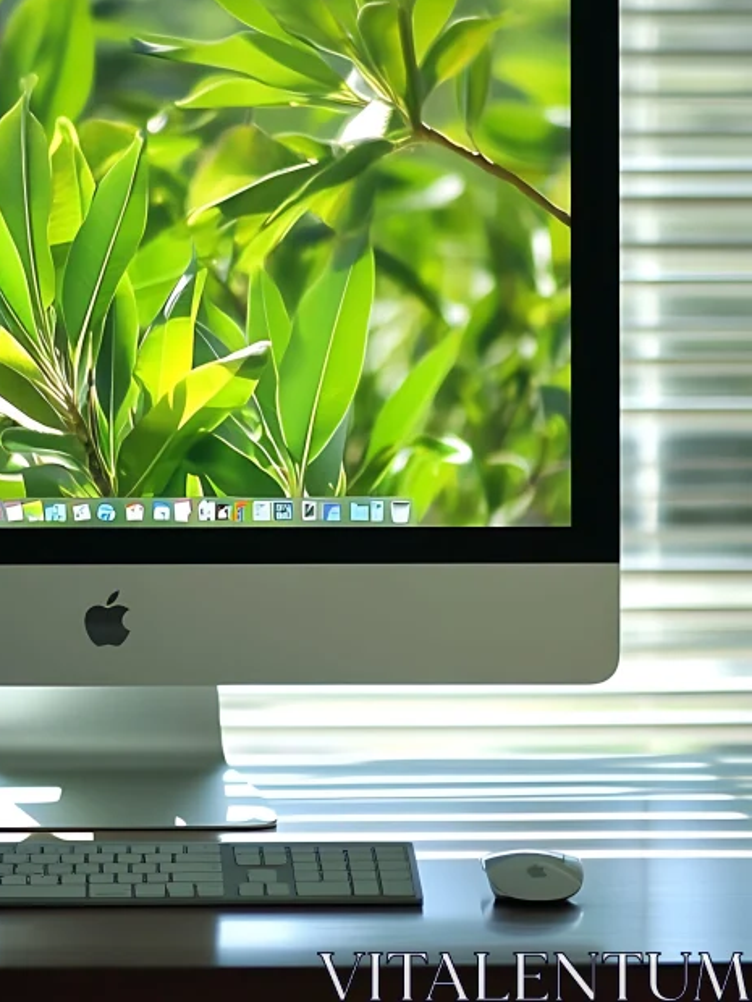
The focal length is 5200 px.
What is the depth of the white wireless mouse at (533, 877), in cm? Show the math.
Opposite edges: (485, 876), (583, 876)
Actual size: about 5.6 cm
Apparent size = 583 - 485 = 98 px
Distance = focal length * actual size / apparent size = 5200 * 5.6 / 98 = 297.1 cm
